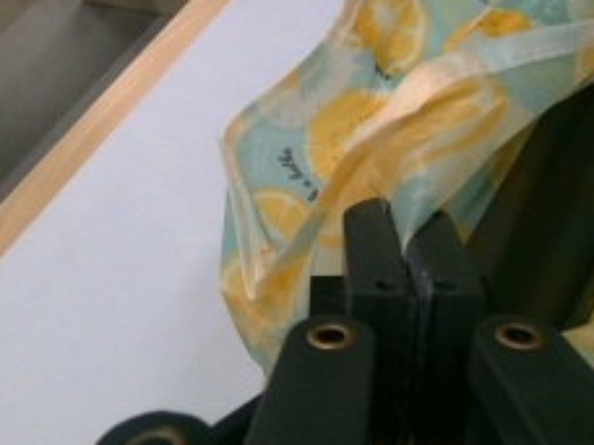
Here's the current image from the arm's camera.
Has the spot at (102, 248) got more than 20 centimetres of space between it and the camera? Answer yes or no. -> Yes
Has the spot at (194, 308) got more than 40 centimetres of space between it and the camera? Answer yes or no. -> No
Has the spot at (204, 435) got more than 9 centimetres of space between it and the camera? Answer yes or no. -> No
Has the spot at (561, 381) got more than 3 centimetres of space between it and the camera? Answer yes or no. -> Yes
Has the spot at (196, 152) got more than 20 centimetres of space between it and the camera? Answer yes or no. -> Yes
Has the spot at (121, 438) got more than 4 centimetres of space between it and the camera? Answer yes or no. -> Yes
